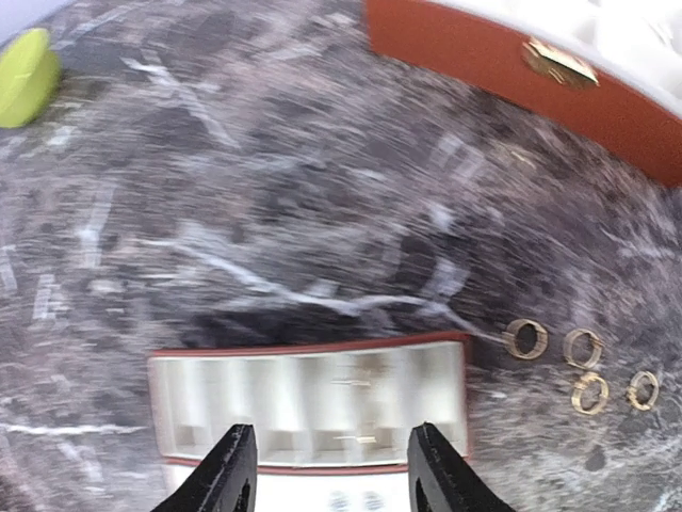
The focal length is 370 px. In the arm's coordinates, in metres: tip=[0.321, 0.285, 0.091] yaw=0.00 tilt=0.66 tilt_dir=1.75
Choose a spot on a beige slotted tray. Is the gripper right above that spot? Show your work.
Beige slotted tray: at (310, 352)
Going straight down, the gripper lands at: (352, 399)
Error right in the image ≈ -0.019 m
Error up in the image ≈ 0.022 m
Image right, in the arm's axes = (cos(yaw), sin(yaw)) = (cos(0.00), sin(0.00)) = (1.000, 0.000)
Image up, in the arm's axes = (-sin(yaw), cos(yaw)) = (0.000, 1.000)
Move = error right × image right + error up × image up = -0.019 × (1.000, 0.000) + 0.022 × (0.000, 1.000) = (-0.019, 0.022) m
Goal = tip + move = (0.321, 0.285) + (-0.019, 0.022) = (0.302, 0.307) m
Length of the move = √((-0.019)² + 0.022²) = 0.029 m
Lined up (within 0.02 m)? 0.029 ≥ 0.02, so no
